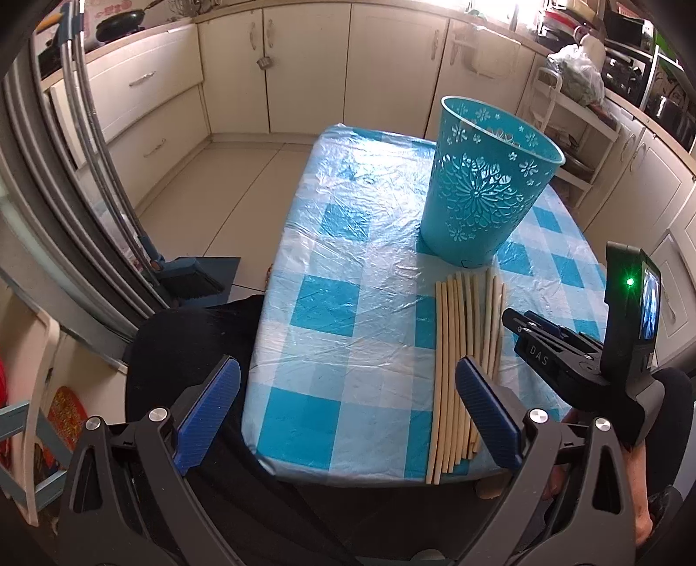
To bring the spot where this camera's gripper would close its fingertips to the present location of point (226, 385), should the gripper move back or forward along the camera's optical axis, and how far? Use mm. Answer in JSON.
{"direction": "back", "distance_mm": 35}

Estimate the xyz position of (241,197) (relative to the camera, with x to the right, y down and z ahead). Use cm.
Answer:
(-41.7, -34.2, 97.6)

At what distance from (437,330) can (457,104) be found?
234mm

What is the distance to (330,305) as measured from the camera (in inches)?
9.61

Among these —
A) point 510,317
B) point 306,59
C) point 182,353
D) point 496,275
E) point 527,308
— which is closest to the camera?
point 182,353

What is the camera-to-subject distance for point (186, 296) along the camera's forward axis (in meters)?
0.572

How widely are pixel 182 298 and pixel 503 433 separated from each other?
68.6cm

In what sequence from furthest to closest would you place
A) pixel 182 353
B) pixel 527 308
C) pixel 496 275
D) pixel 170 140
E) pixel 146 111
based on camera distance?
1. pixel 170 140
2. pixel 146 111
3. pixel 496 275
4. pixel 527 308
5. pixel 182 353

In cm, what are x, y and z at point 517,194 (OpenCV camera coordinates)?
(14.5, -7.5, 18.4)

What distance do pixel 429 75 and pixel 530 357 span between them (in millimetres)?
1096

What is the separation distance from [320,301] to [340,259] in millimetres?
54

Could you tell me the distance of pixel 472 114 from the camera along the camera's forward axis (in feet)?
0.758

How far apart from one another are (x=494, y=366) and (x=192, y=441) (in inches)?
9.52

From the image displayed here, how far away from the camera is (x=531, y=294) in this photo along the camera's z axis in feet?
0.879

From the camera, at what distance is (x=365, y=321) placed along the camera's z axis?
0.238 metres

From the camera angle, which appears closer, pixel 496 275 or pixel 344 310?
pixel 344 310

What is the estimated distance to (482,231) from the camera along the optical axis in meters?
0.231

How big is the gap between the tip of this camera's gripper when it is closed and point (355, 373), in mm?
87

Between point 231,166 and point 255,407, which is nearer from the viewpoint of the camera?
point 255,407

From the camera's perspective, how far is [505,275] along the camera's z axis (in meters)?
0.282

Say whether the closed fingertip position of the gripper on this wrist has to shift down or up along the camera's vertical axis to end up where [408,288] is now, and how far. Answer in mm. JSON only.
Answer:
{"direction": "up", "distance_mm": 29}

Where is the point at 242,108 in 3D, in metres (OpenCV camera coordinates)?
(-0.509, -0.856, 1.042)

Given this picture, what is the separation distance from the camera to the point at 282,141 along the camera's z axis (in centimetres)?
120.1

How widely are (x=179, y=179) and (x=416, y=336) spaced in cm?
131.4

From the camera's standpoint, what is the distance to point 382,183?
357 mm

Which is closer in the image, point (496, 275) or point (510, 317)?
point (510, 317)

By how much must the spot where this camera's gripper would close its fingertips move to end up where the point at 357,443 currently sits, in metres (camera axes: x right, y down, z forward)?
(0.009, 0.085, 0.044)
